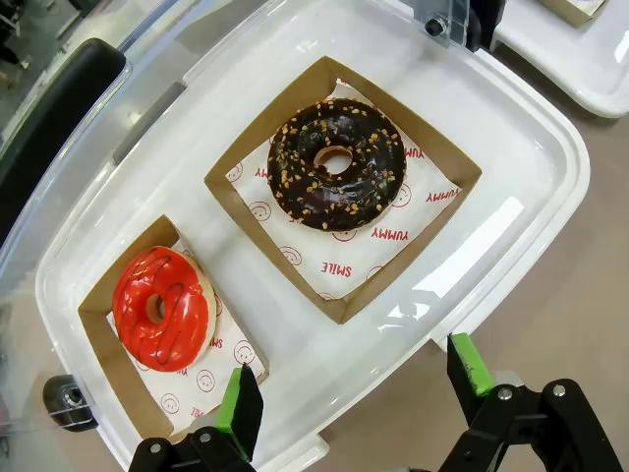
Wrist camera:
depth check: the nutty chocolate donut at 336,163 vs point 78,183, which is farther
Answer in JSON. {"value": "point 78,183"}
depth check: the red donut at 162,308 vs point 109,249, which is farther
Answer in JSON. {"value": "point 109,249"}
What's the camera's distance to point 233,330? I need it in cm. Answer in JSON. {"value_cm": 25.2}
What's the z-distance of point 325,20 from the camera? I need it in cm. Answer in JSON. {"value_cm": 27.4}
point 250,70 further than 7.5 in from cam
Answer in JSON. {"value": true}
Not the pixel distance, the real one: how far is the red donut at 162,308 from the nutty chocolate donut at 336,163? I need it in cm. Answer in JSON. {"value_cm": 16.4}
